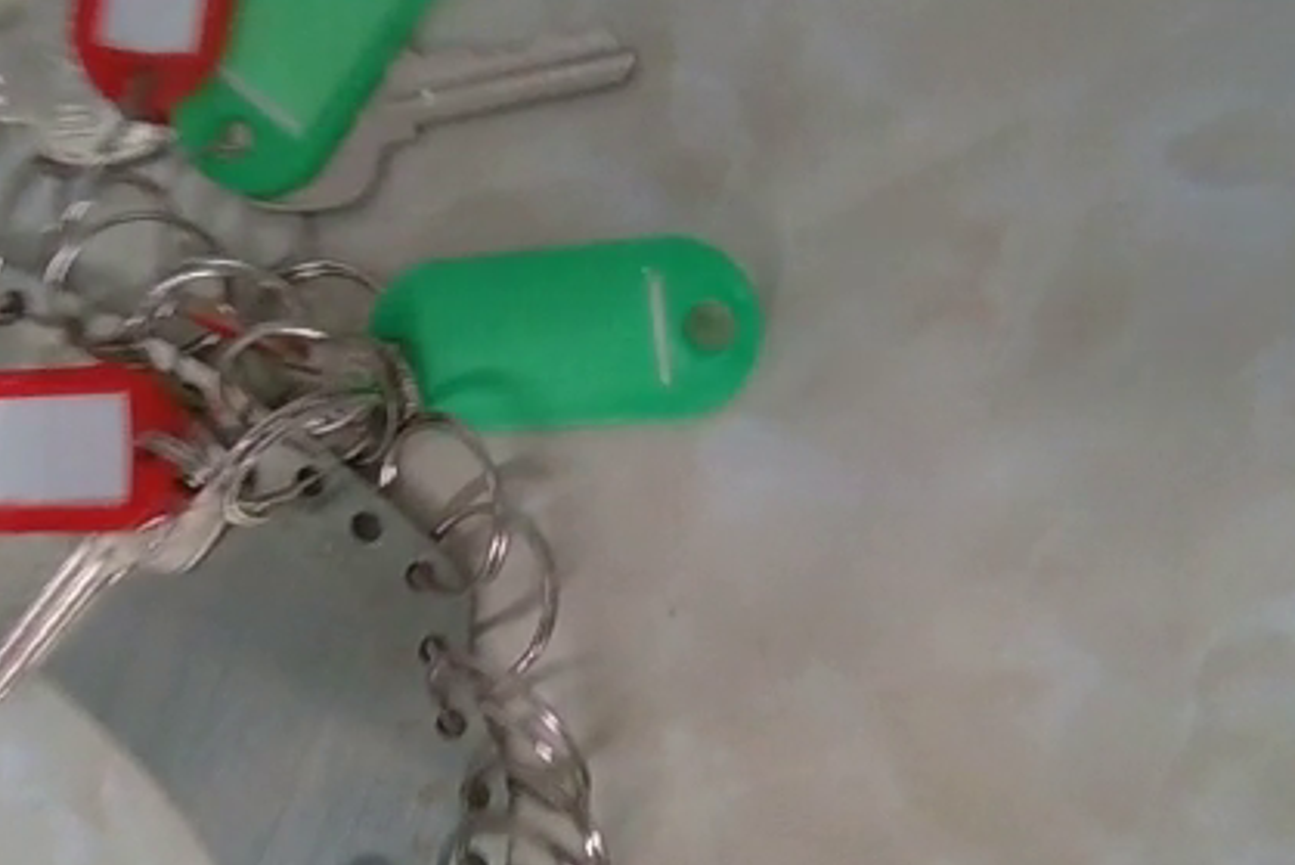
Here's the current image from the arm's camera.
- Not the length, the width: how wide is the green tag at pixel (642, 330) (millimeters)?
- 22 mm
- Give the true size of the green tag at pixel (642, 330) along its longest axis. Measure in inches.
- 1.7 in
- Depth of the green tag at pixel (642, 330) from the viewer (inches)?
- 5.7 in
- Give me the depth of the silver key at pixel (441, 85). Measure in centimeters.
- 15.4 cm
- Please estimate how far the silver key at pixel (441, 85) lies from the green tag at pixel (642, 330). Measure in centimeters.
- 4.2 cm
